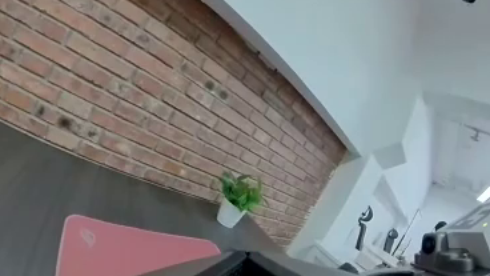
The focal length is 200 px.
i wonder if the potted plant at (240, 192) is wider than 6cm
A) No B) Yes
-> B)
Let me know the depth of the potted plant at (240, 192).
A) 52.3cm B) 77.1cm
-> B)
